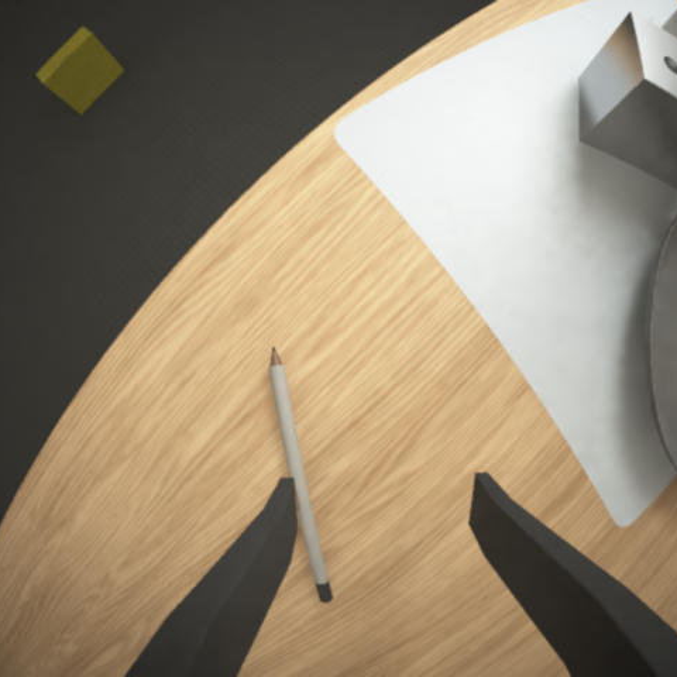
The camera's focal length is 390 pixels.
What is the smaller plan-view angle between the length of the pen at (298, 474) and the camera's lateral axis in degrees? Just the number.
80
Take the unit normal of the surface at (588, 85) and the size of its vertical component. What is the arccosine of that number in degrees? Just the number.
90
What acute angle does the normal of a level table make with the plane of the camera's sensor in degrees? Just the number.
86
